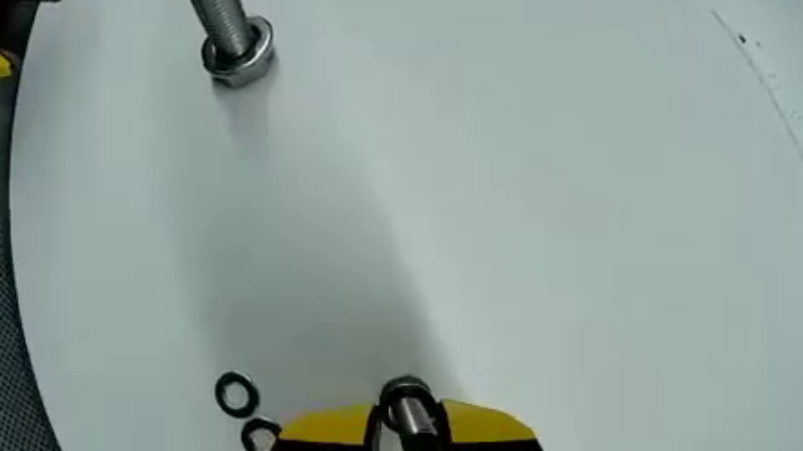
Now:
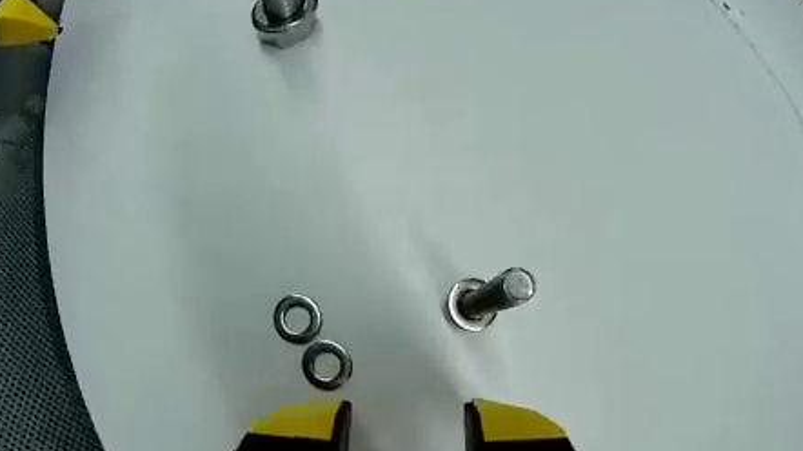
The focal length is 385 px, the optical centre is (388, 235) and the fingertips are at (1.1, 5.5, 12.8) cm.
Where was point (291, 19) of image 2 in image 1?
[243, 58]
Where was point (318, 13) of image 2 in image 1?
[276, 46]
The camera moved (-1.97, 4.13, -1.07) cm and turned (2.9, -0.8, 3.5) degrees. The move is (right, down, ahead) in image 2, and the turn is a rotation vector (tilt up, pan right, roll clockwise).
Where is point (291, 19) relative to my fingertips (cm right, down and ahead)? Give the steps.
In image 1: (243, 58)
Lens distortion: too large to triangulate
Depth ≈ 17.0 cm
Right of the camera ≈ -5.0 cm
Down from the camera ≈ -11.1 cm
Offset = (right, down, depth) - fingertips = (-5.0, -11.1, 17.0) - (1.1, 5.5, 12.8) = (-6.1, -16.6, 4.2) cm
Between the fingers? no
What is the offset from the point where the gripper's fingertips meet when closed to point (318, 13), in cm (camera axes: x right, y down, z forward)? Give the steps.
In image 1: (276, 46)
Lens distortion: too large to triangulate
Depth ≈ 19.3 cm
Right of the camera ≈ -4.0 cm
Down from the camera ≈ -12.8 cm
Offset = (right, down, depth) - fingertips = (-4.0, -12.8, 19.3) - (1.1, 5.5, 12.8) = (-5.1, -18.3, 6.5) cm
Between the fingers? no
